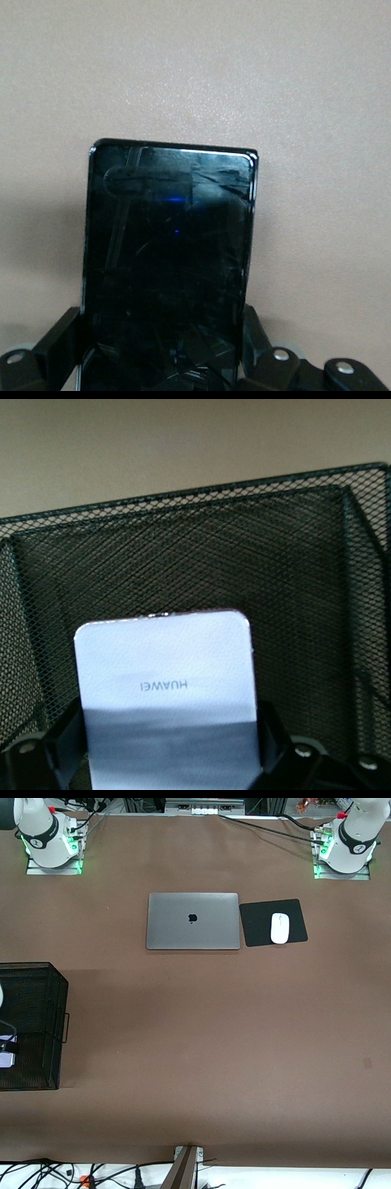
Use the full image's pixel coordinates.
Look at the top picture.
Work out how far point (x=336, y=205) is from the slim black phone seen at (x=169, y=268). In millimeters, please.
83 millimeters
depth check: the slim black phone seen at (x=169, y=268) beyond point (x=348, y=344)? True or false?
False
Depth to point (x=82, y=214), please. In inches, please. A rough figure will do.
6 inches
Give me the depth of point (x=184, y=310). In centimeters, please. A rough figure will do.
13 centimeters
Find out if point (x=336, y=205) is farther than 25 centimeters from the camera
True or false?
False
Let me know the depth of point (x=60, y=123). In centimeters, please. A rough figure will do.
14 centimeters
